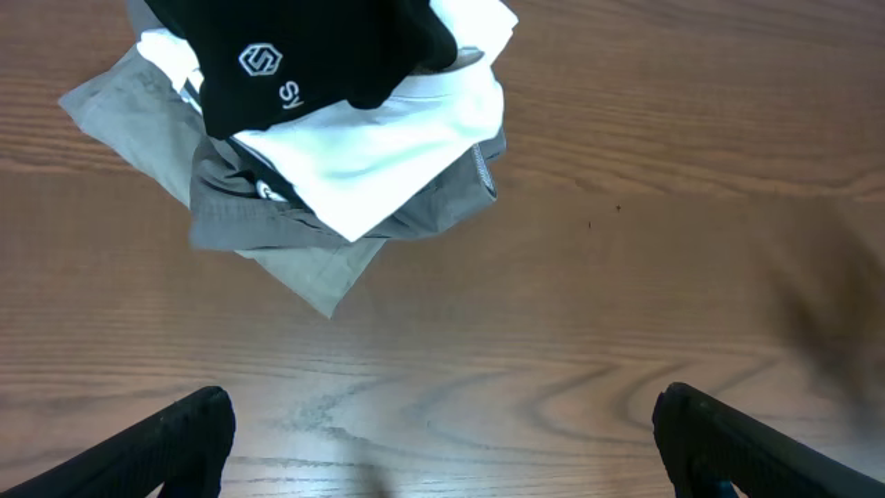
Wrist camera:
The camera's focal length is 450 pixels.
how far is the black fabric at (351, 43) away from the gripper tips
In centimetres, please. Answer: 24.0 cm
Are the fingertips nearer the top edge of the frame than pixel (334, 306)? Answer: no
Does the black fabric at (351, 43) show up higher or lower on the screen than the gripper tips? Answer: higher
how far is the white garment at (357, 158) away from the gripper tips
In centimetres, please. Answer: 25.1 cm
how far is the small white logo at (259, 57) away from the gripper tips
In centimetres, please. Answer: 23.2 cm
